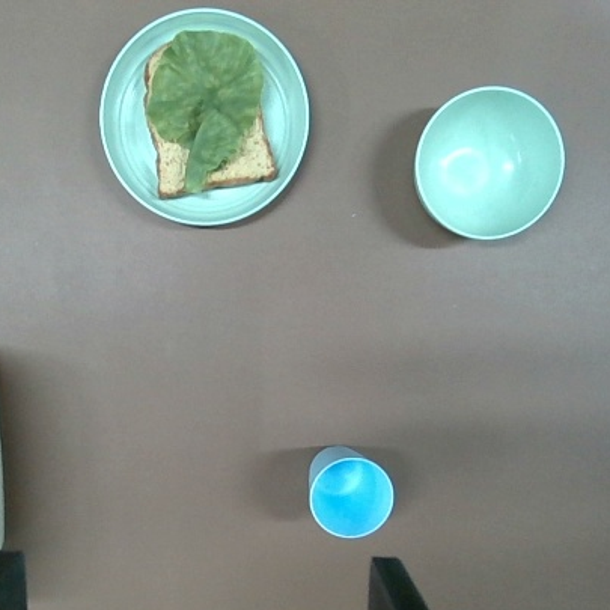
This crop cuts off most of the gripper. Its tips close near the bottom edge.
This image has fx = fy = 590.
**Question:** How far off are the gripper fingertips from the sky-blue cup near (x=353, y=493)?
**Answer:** Approximately 44.8 centimetres

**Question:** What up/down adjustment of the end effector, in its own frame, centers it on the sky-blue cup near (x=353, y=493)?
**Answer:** Down by 10.1 centimetres

